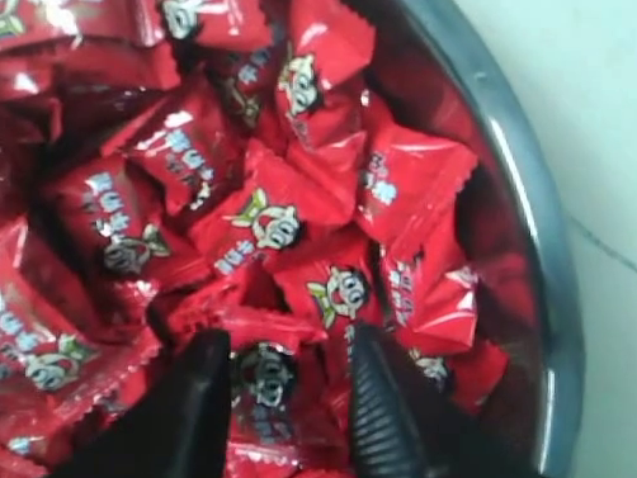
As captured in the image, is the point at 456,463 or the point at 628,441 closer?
the point at 456,463

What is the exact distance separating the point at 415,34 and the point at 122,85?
5.9cm

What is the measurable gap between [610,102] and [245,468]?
0.124 meters

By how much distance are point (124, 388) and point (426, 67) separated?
0.312 feet

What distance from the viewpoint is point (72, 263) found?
0.142 meters

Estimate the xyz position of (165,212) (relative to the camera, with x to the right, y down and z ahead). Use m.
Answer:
(-0.037, -0.006, 0.149)

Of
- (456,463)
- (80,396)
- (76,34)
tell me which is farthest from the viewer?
(80,396)

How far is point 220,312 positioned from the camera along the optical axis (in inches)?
5.50

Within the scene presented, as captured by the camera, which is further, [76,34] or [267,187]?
[267,187]

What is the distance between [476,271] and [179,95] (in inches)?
3.00

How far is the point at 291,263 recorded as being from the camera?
14.3 centimetres

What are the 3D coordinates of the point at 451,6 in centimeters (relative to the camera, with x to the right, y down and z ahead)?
(2.4, -4.2, 11.3)

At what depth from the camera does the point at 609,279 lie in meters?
0.164

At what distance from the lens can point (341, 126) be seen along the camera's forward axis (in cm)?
12.5

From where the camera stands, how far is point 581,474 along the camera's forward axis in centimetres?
17.6

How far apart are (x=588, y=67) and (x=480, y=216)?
1.98 inches

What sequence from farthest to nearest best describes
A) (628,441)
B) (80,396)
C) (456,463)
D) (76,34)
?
1. (628,441)
2. (80,396)
3. (76,34)
4. (456,463)

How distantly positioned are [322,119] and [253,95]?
2.3 cm

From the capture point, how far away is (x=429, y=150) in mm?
129

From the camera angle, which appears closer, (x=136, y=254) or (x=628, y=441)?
(x=136, y=254)

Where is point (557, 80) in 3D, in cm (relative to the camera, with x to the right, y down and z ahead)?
(5.8, -3.8, 15.3)

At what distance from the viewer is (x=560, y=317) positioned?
0.126 meters

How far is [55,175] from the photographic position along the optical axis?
13.8 centimetres
